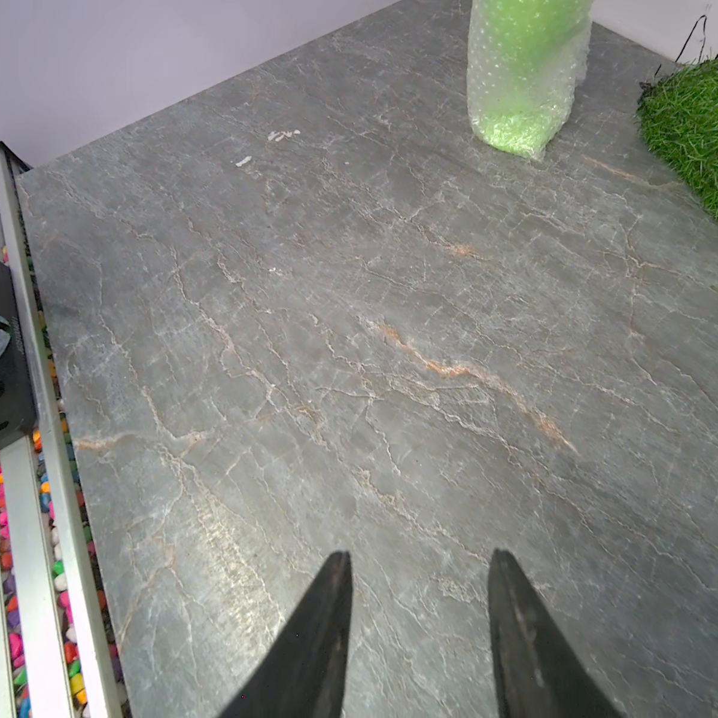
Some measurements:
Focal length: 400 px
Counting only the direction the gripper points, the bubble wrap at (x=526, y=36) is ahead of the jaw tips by 31 centimeters.
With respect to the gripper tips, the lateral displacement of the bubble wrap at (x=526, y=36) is 8 centimeters right.
